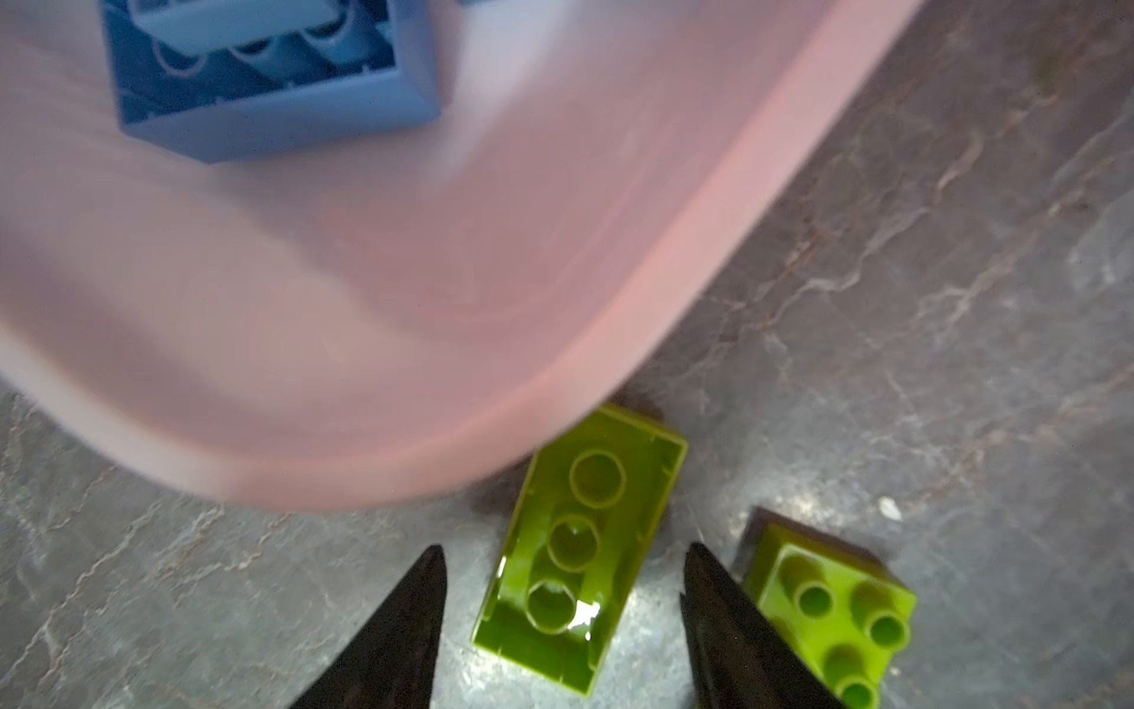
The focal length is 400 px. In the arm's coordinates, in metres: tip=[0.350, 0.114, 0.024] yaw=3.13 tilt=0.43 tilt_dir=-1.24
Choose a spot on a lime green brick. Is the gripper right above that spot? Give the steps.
Lime green brick: at (604, 474)
Spot straight below the gripper: (556, 567)
Error right in the picture ≈ 0.012 m
Error up in the picture ≈ 0.021 m
Picture right, in the arm's axes = (cos(yaw), sin(yaw)) = (cos(3.13), sin(3.13)) = (-1.000, 0.012)
Picture up, in the arm's axes = (-sin(yaw), cos(yaw)) = (-0.012, -1.000)
Move = error right × picture right + error up × picture up = 0.012 × (-1.000, 0.012) + 0.021 × (-0.012, -1.000) = (-0.012, -0.021) m
Target = tip + move = (0.350, 0.114) + (-0.012, -0.021) = (0.338, 0.093) m
Distance to move = √((-0.012)² + (-0.021)²) = 0.024 m
Lined up (within 0.02 m)? 0.024 ≥ 0.02, so no
